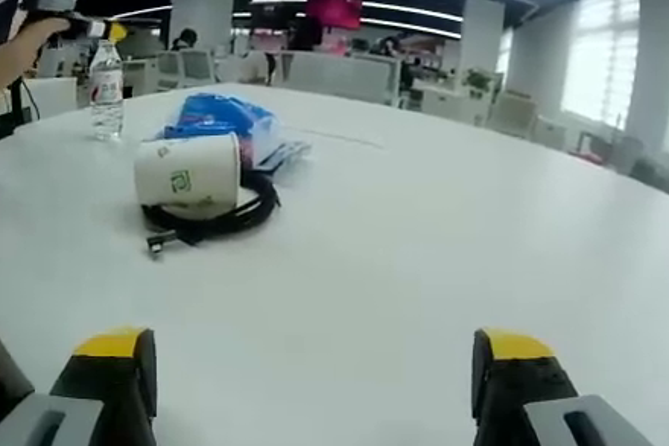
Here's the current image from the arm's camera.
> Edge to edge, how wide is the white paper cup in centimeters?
5.5 cm
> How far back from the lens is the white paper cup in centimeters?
24.5 cm
